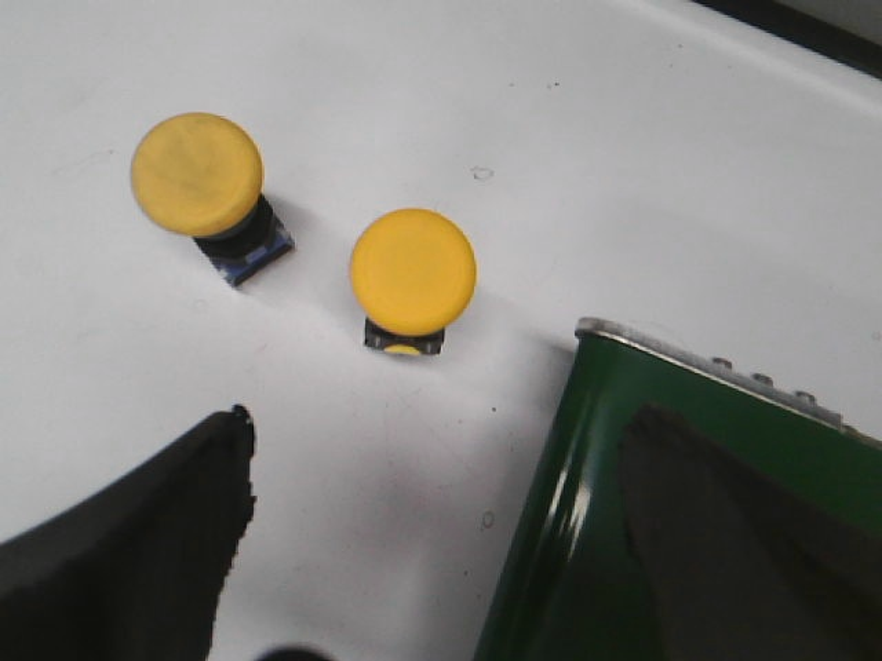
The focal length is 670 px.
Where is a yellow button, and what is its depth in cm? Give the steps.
Pixel: (197, 168)
Endpoints: (131, 174), (262, 174)
Size in the image = 262 - 131 = 131 px
Real size ~ 3.7 cm
Depth = focal length * real size / size in the image = 670 * 3.7 / 131 = 18.9 cm
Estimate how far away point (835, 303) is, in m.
0.29
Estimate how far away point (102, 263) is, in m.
0.27
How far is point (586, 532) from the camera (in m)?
0.20
